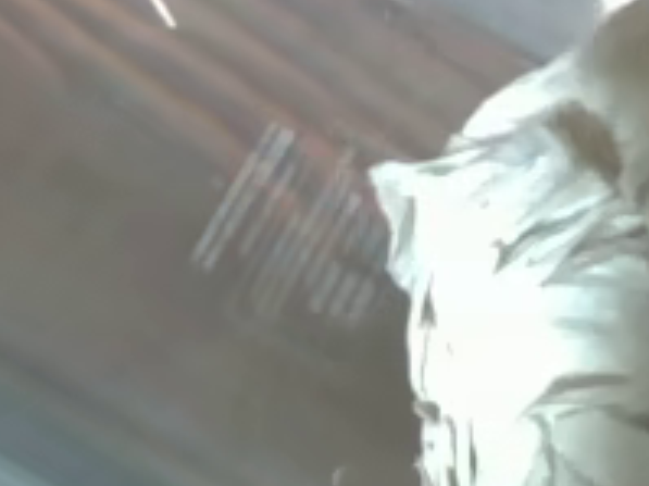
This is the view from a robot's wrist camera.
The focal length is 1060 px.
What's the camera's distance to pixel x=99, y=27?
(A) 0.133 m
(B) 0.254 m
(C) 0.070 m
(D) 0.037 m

B

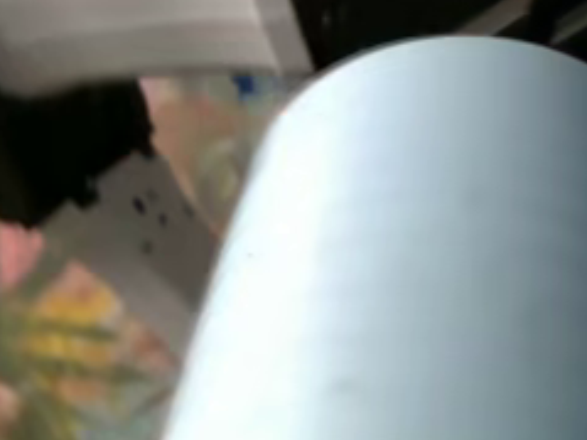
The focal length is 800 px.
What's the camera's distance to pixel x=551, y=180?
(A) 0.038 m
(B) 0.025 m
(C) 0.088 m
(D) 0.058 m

C

